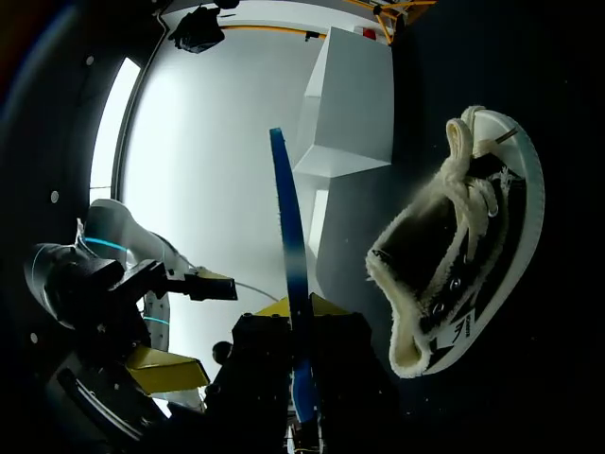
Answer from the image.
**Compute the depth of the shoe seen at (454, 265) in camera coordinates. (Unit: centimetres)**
9 centimetres.

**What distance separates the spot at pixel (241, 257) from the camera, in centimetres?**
159 centimetres.

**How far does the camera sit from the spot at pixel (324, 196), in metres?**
1.34 metres.

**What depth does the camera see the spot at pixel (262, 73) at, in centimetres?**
125 centimetres.

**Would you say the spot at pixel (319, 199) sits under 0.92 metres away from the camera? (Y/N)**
N.

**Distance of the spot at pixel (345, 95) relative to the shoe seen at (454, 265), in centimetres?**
31 centimetres.

